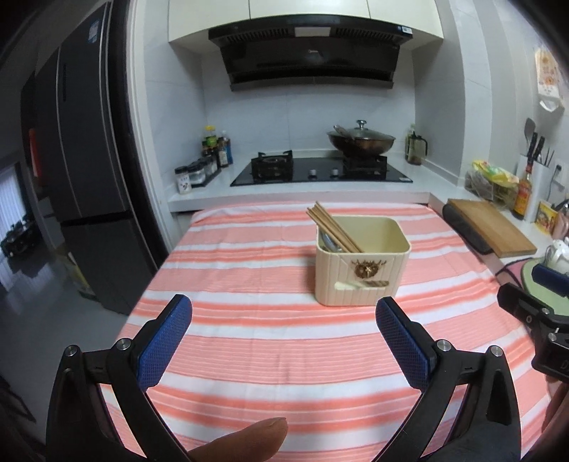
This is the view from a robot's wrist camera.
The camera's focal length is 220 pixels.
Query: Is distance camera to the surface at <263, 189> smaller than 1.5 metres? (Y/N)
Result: Y
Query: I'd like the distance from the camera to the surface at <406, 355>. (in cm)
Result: 7.1 centimetres
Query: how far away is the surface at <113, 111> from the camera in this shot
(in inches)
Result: 20.8 inches
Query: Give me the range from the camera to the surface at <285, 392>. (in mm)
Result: 257 millimetres
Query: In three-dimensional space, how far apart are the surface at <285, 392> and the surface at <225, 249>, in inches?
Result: 15.8 inches
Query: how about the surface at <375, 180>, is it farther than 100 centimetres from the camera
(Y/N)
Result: N
